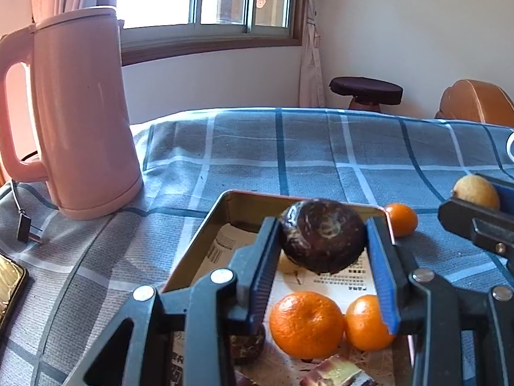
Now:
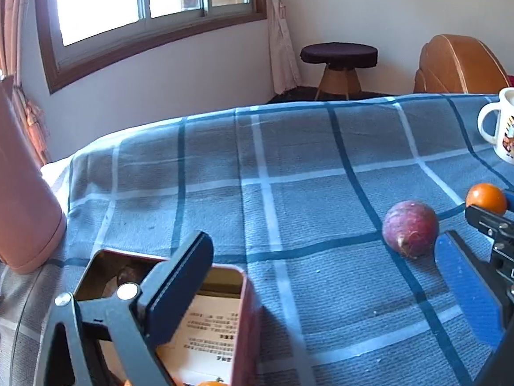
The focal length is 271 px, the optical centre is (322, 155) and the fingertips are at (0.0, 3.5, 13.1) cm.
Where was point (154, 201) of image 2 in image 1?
[254, 170]
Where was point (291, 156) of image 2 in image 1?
[373, 151]
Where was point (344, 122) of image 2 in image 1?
[411, 132]
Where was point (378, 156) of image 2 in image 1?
[437, 161]
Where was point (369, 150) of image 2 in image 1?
[430, 155]
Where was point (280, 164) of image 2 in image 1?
[365, 156]
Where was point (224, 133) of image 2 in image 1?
[317, 125]
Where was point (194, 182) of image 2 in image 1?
[293, 159]
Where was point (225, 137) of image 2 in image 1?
[319, 128]
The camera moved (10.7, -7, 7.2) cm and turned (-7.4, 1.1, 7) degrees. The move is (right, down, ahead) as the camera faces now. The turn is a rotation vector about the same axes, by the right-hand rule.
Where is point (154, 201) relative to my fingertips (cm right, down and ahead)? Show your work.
In image 1: (254, 170)
Lens distortion: too large to triangulate
Depth by eye: about 28.3 cm
Right of the camera: about -20.7 cm
Down from the camera: about 5.5 cm
From the fingertips = (right, down, depth) - fingertips = (-20.7, 5.5, 28.3) - (0.0, 3.5, 13.1) = (-20.7, 2.0, 15.2) cm
Between the fingers? no
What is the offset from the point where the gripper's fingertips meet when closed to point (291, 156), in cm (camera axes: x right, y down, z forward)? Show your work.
In image 1: (373, 151)
Lens distortion: small
Corrected for the turn = (373, 151) rotated by (7.4, -1.1, -7) degrees = (365, 110)
Disparity in x = 365 - 291 = 74 px
Pixels from centre = 365 - 322 = 43 px
Depth = (focal length * move right - pixels from centre * move ahead) / disparity = (271 * 10.7 - 43 * 7.2) / 74 = (2899.7 - 309.6) / 74 = 2590.1 / 74 = 35.0 cm
Right of the camera = (x - centre x) * depth / focal length = (291 - 322) * 35.0 / 271 = -4.0 cm
Down from the camera = (y - centre y) * depth / focal length = (156 - 155) * 35.0 / 271 = 0.1 cm
From the fingertips = (right, down, depth) - fingertips = (-4.0, 0.1, 35.0) - (0.0, 3.5, 13.1) = (-4.0, -3.4, 21.9) cm
Between the fingers? no
